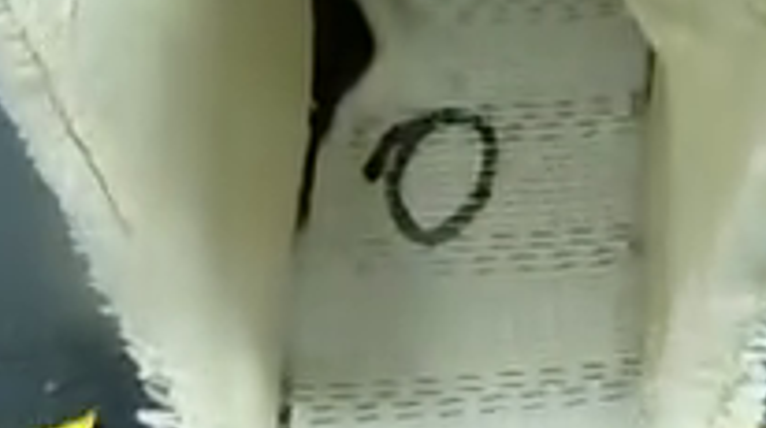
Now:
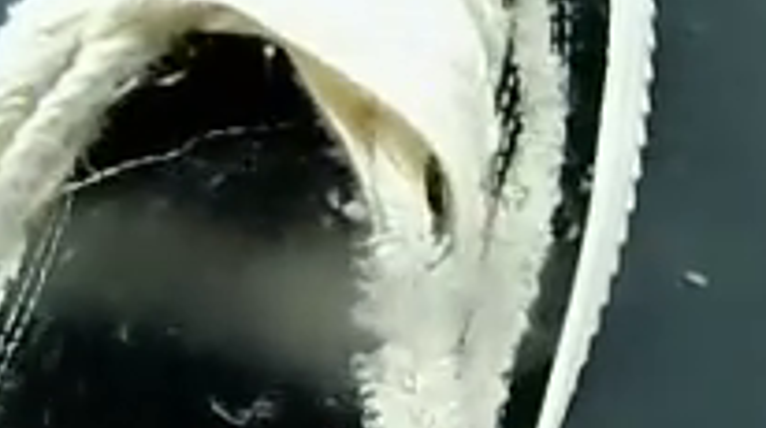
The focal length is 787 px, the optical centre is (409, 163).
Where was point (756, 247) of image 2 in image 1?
out of view
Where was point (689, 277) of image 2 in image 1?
out of view
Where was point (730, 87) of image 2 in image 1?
out of view
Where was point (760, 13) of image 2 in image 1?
out of view
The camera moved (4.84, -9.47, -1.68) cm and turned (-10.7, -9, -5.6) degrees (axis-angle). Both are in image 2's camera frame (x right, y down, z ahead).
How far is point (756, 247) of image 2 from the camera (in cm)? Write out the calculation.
In image 1: out of view, so can't triangulate
Estimated depth ≈ 15.4 cm
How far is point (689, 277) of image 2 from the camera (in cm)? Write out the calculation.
In image 1: out of view, so can't triangulate
Estimated depth ≈ 15.5 cm
